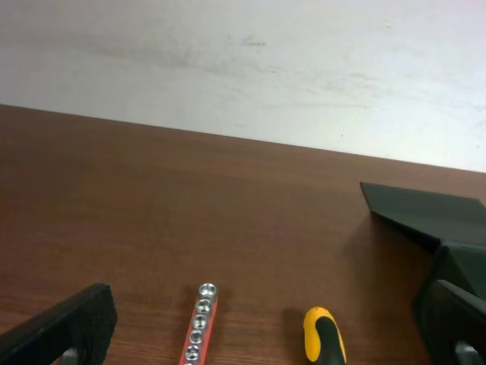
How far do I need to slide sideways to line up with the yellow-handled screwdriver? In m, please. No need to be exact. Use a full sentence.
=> I need to move sideways to line up with the yellow-handled screwdriver, and the move is 0.04 m right.
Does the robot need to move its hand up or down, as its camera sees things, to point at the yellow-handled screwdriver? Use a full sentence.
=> For pointing at the yellow-handled screwdriver, the required shift in the wrist image is down.
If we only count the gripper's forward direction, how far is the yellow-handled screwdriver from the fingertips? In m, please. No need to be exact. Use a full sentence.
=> Along where the gripper points, the separation between its tips and the yellow-handled screwdriver is 0.10 m.
